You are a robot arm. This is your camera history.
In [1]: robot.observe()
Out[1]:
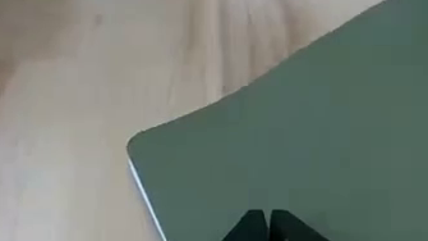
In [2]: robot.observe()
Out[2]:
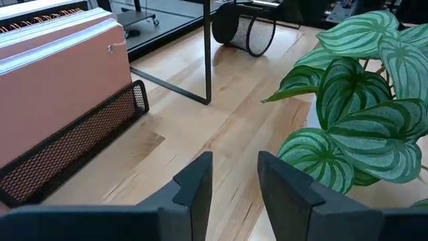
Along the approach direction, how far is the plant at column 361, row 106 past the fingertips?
Approximately 6.7cm.
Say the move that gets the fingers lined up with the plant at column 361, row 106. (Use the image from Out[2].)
You'd go 10.4cm to the right and 1.0cm up.
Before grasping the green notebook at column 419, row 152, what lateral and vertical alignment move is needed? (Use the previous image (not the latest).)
Shift 4.6cm to the right and 1.4cm up.
